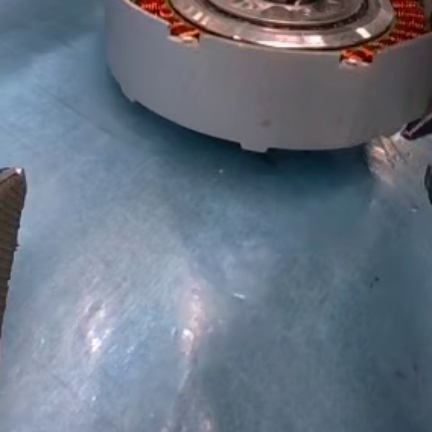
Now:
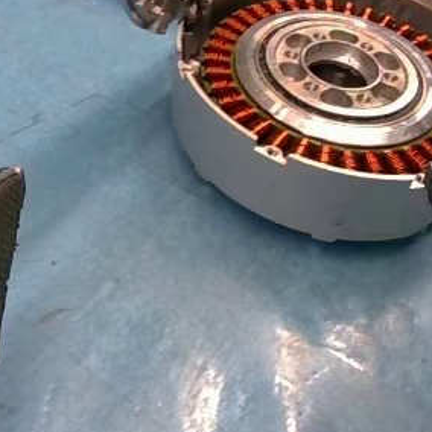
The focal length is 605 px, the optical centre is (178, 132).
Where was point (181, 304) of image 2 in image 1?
[80, 242]
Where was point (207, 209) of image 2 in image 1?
[122, 147]
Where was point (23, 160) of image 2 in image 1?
out of view
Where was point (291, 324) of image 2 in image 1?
[197, 271]
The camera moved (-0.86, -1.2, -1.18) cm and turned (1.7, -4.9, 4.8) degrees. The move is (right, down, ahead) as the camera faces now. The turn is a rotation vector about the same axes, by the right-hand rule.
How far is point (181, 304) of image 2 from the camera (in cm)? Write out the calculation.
Same point in image 1: (80, 242)
Lens distortion: small
With the camera's turn undone = (80, 242) rotated by (-1.7, 4.9, -4.8) degrees = (142, 265)
Parallax in x = 142 − 181 = -39 px
Pixels from centre = 142 − 178 = -36 px
Depth = (focal length × move right − pixels from centre × move ahead) / parallax = (605 × (-0.86) − (-36) × (-1.18)) / (-39) = (-520.3 − 42.48) / (-39) = -562.78 / (-39) = 14.4 cm
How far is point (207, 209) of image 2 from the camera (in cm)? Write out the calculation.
Same point in image 1: (122, 147)
Lens distortion: small
With the camera's turn undone = (122, 147) rotated by (-1.7, 4.9, -4.8) degrees = (176, 167)
Parallax in y = 167 − 209 = -42 px
Pixels from centre = 167 − 132 = 35 px
Depth = (focal length × move down − pixels from centre × move ahead) / parallax = (605 × (-1.2) − 35 × (-1.18)) / (-42) = (-726 − (-41.3)) / (-42) = -684.7 / (-42) = 16.3 cm
